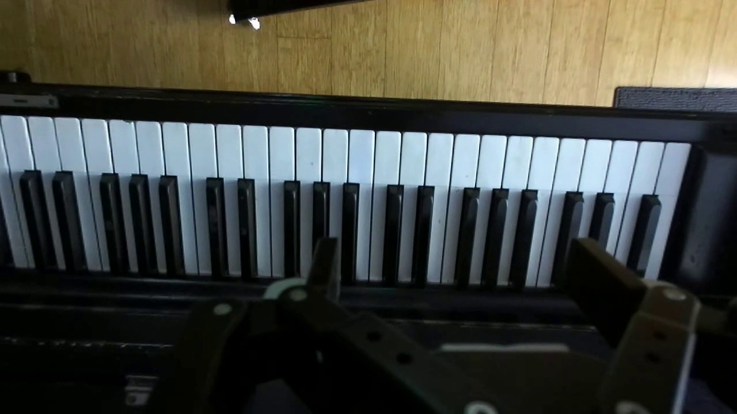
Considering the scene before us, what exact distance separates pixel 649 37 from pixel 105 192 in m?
1.211

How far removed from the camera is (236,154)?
1.248 feet

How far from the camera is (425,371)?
80 millimetres

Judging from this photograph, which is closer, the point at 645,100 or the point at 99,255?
the point at 99,255

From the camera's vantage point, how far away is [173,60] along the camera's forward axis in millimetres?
1055

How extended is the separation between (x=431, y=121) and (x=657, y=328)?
30.4 cm

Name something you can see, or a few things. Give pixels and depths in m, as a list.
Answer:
- keys [363,158]: 0.381 m

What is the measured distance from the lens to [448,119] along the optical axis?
0.378m

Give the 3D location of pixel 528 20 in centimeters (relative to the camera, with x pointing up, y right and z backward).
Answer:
(46.0, 38.5, -103.3)

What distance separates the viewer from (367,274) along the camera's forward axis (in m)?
0.411

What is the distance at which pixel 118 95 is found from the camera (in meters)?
0.385

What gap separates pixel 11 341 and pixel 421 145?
1.122 ft

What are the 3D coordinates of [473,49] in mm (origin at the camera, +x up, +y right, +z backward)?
(397, 254, -1049)

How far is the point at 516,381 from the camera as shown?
0.087 meters

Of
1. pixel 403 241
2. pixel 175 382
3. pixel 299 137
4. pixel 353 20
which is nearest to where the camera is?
pixel 175 382

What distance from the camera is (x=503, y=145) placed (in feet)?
1.235

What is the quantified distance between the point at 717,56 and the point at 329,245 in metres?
1.319
